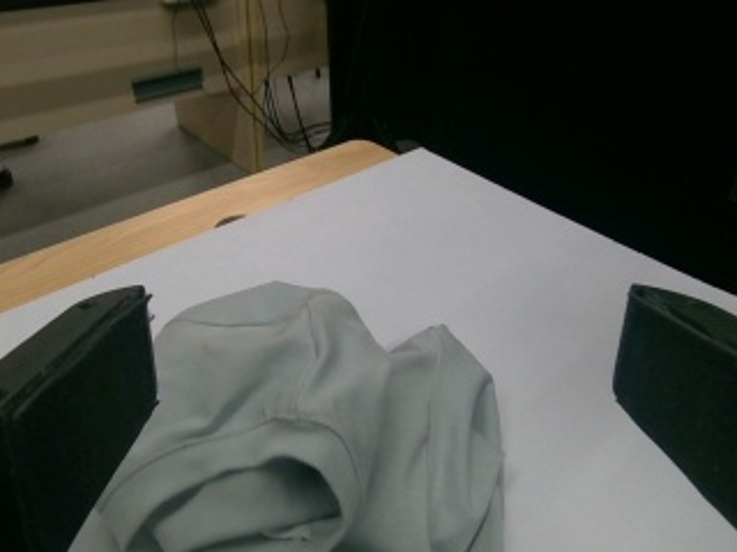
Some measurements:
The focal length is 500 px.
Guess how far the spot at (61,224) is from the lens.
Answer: About 140.6 centimeters.
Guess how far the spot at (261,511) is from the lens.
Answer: About 20.4 centimeters.
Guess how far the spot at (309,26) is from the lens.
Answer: About 157.7 centimeters.
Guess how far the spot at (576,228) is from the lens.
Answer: About 49.8 centimeters.
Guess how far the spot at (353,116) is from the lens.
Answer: About 137.1 centimeters.
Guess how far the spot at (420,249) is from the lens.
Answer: About 45.4 centimeters.
